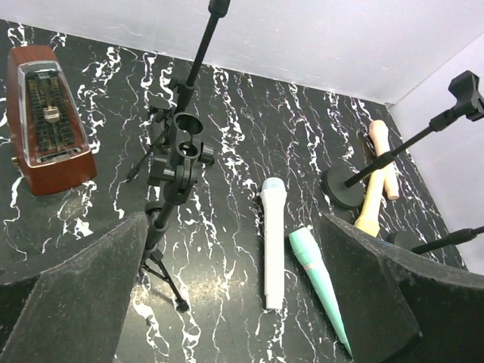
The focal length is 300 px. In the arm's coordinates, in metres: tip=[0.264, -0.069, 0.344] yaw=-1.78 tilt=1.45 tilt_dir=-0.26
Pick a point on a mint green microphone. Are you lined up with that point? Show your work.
Mint green microphone: pixel (305, 246)
Spot straight below the gripper: (137, 312)
Error right in the picture ~ 0.261 m
Error up in the picture ~ 0.121 m
Picture right, in the arm's axes = (cos(yaw), sin(yaw)) = (cos(-1.78), sin(-1.78)) = (-0.208, -0.978)
Picture up, in the arm's axes = (-sin(yaw), cos(yaw)) = (0.978, -0.208)
Move = error right * picture right + error up * picture up = 0.261 * (-0.208, -0.978) + 0.121 * (0.978, -0.208) = (0.064, -0.280) m
Goal = tip + move = (0.264, -0.069) + (0.064, -0.280) = (0.328, -0.349) m
Distance to move = sqrt(0.064**2 + (-0.280)**2) = 0.287 m
Lined up (within 0.02 m)? 0.287 >= 0.02, so no
